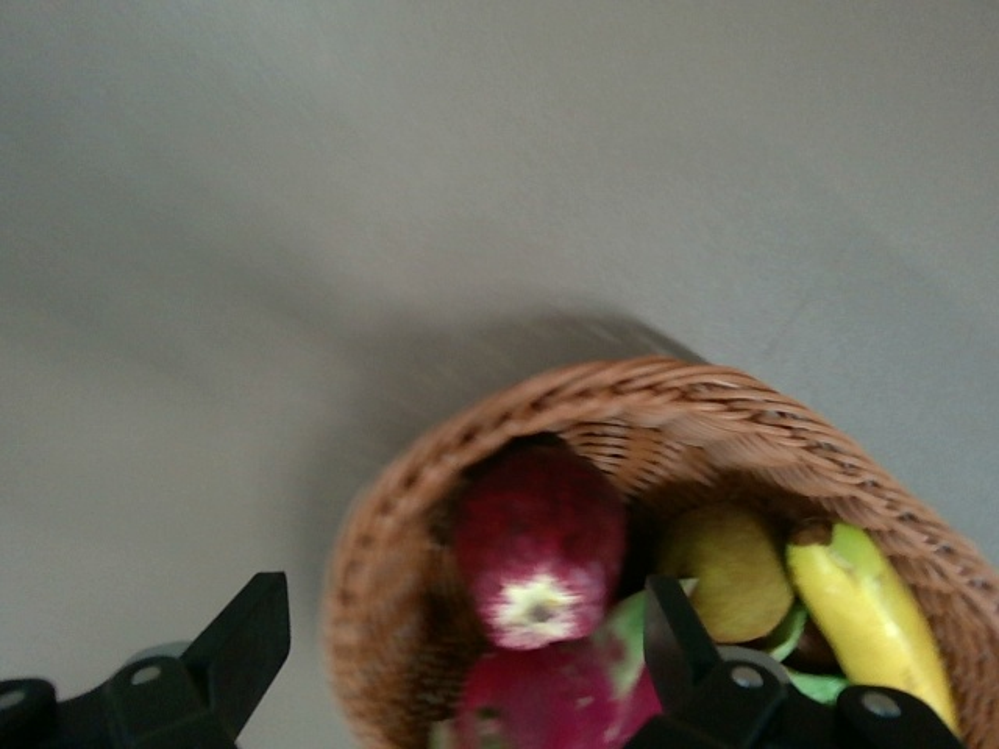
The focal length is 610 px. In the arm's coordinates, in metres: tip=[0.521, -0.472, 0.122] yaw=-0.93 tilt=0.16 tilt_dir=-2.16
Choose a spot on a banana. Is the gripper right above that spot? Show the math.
Banana: pixel (865, 609)
Where the gripper would land: (467, 508)
Gap right in the picture ≈ 0.157 m
Gap up in the picture ≈ -0.049 m
Picture right, in the arm's axes = (cos(yaw), sin(yaw)) = (cos(-0.93), sin(-0.93)) = (0.598, -0.802)
Picture up, in the arm's axes = (-sin(yaw), cos(yaw)) = (0.802, 0.598)
Move = gap right × picture right + gap up × picture up = 0.157 × (0.598, -0.802) + (-0.049) × (0.802, 0.598) = (0.055, -0.155) m
Goal = tip + move = (0.521, -0.472) + (0.055, -0.155) = (0.576, -0.627) m
Distance to move = √(0.055² + (-0.155)²) = 0.164 m
Lined up (within 0.02 m)? 0.164 ≥ 0.02, so no
